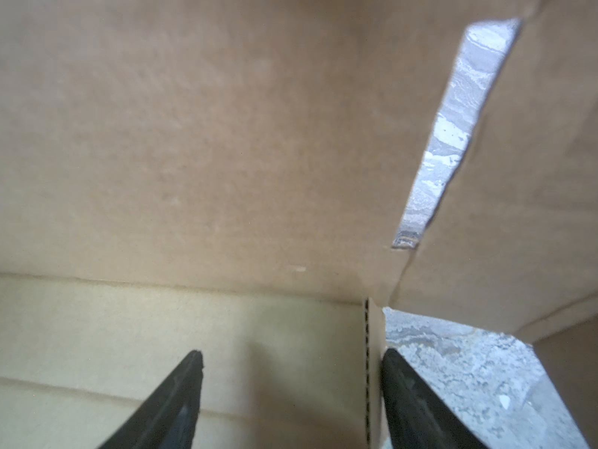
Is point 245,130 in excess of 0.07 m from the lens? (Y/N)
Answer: N
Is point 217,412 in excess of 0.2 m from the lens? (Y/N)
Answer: N
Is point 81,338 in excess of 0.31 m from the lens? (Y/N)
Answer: N
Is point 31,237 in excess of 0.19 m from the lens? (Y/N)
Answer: N
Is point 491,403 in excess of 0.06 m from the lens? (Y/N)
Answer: Y
